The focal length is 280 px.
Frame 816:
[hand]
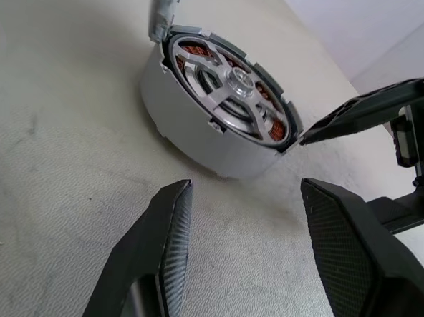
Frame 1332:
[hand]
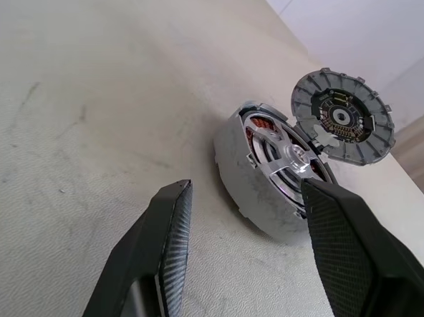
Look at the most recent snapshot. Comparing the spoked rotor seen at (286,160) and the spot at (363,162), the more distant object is the spot at (363,162).
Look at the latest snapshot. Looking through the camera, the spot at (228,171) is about 15.1 centimetres away.
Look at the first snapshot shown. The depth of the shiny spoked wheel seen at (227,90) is 16.0 centimetres.
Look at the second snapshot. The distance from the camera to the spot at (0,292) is 7.4 centimetres.
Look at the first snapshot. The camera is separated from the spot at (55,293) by 8.7 centimetres.
